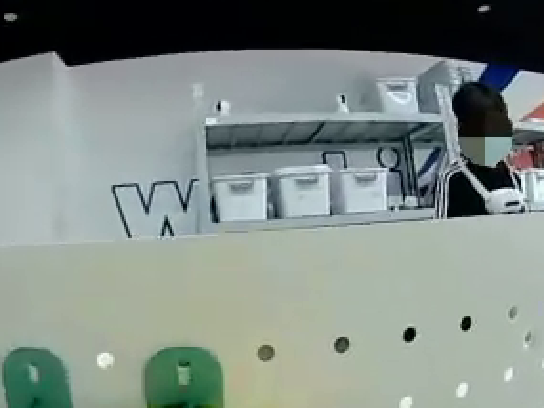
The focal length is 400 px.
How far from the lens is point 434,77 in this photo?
8.285 feet

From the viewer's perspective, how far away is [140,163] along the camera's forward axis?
2.565m

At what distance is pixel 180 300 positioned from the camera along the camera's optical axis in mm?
120

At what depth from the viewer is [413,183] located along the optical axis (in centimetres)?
289.6

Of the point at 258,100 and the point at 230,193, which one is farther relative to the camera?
the point at 258,100

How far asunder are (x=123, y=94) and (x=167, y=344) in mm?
2806

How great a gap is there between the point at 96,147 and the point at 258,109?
3.744ft

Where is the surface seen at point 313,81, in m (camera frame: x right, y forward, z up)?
(0.330, 2.840, 0.884)

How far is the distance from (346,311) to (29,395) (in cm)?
11.1

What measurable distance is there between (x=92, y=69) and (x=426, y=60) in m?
2.657

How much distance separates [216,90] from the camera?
8.905 feet

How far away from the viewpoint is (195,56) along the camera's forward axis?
2736 millimetres

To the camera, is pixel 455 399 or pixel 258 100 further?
pixel 258 100

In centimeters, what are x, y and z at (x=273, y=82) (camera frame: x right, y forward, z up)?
(3.7, 278.7, 85.5)

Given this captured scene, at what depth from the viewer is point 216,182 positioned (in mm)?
2080

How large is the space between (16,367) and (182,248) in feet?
0.234

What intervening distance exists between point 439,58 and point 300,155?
5.475 feet

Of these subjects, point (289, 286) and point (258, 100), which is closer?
point (289, 286)

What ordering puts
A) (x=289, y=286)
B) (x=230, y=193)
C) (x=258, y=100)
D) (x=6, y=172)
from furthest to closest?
(x=258, y=100) → (x=6, y=172) → (x=230, y=193) → (x=289, y=286)

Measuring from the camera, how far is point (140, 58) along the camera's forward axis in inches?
109.06

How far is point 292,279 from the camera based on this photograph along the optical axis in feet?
0.416

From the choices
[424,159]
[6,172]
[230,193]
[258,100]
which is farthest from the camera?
[424,159]

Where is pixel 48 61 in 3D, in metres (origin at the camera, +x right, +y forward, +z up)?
(-1.532, 2.427, 1.049)
